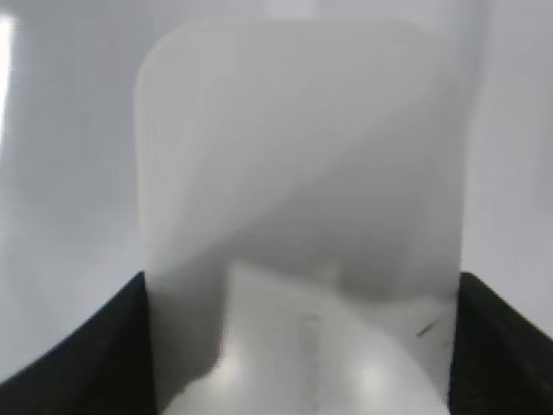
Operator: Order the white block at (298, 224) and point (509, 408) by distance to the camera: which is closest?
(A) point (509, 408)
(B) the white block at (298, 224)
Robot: (A) point (509, 408)
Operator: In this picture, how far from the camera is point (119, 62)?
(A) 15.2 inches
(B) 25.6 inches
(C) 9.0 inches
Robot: (C) 9.0 inches
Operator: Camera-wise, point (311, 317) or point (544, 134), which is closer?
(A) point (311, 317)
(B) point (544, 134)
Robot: (A) point (311, 317)
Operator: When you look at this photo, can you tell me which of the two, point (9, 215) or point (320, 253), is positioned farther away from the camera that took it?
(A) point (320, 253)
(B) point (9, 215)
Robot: (B) point (9, 215)
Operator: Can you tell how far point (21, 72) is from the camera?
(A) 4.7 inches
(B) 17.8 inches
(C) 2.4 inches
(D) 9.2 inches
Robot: (D) 9.2 inches
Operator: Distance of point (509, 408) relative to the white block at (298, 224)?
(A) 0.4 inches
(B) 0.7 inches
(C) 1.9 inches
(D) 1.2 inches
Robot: (C) 1.9 inches
